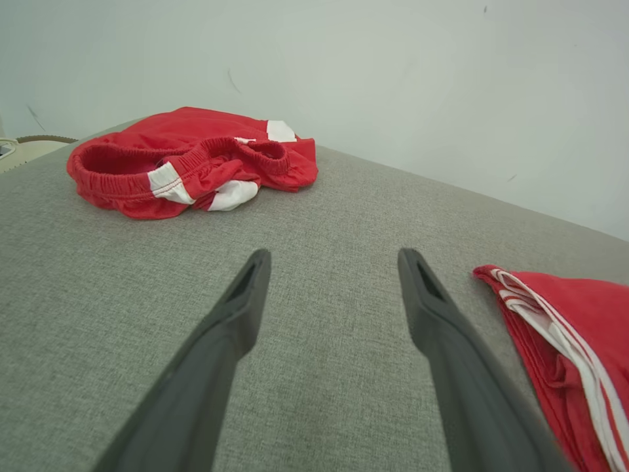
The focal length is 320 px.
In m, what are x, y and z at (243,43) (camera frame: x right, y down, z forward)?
(-0.123, -0.332, 0.542)

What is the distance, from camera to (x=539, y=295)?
0.207 meters

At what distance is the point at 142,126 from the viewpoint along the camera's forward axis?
0.314 metres

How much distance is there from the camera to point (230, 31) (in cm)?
53.6

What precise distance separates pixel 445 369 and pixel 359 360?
0.120 m

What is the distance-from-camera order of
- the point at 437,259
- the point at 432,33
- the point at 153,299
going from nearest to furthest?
the point at 153,299 < the point at 437,259 < the point at 432,33

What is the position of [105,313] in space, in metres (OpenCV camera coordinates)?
(-0.115, 0.042, 0.179)

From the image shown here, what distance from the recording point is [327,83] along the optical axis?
55.3 centimetres

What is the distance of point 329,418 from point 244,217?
155 mm

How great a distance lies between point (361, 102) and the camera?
22.03 inches

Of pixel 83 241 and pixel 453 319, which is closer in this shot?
pixel 453 319

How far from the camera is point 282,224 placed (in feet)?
0.845

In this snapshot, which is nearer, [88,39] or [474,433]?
[474,433]

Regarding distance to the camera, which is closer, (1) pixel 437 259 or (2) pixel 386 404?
(2) pixel 386 404

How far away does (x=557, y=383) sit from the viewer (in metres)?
0.178

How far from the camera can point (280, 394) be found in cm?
16.3

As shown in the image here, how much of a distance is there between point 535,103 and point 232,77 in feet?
1.743

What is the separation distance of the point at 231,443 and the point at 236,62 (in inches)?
23.06

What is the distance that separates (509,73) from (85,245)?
2.008ft

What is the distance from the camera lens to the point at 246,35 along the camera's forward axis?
535 millimetres

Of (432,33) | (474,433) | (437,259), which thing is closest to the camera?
(474,433)

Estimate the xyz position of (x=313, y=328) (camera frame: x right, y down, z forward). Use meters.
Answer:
(-0.001, 0.054, 0.192)

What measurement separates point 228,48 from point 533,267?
1.860 ft
